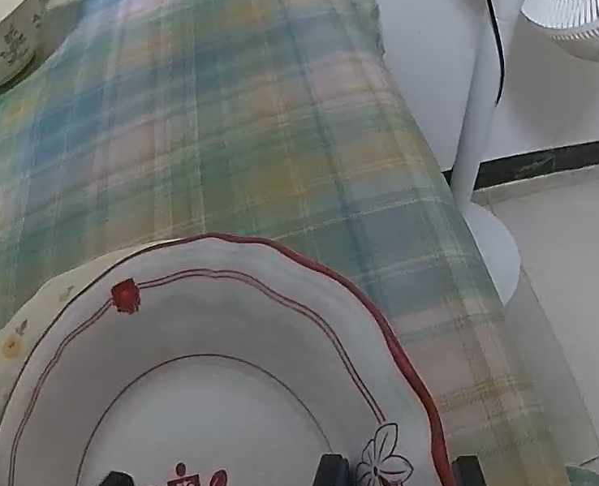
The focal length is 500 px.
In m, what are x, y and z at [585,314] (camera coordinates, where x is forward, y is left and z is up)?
(0.903, -0.585, -0.131)

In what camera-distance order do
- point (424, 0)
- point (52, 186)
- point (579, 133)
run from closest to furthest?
point (52, 186) < point (424, 0) < point (579, 133)

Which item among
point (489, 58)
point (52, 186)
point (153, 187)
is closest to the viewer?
point (153, 187)

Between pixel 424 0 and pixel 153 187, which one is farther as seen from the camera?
pixel 424 0

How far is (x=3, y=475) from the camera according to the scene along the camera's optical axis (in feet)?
0.500

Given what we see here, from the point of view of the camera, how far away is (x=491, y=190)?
1.099 meters

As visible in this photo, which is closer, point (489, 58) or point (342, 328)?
point (342, 328)

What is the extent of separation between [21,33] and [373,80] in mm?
298

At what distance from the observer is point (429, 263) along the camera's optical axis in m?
0.210

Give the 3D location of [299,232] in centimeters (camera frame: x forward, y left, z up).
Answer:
(23.1, 0.0, 0.5)

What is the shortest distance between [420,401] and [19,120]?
380mm

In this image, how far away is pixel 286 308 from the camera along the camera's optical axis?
0.137 m

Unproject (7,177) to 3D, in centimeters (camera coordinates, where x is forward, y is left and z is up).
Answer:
(31.4, 21.0, 5.6)

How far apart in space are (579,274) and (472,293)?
36.00 inches

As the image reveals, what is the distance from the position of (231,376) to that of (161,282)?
0.038 meters

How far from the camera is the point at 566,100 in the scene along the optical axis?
89.1 cm

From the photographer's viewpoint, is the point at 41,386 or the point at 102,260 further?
the point at 102,260

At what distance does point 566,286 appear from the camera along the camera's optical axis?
0.944 meters

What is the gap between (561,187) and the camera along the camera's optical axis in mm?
1070

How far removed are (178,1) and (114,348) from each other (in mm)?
332

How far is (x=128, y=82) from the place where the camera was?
333 millimetres

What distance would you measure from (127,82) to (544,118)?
87.5 centimetres

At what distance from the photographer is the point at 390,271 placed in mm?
211
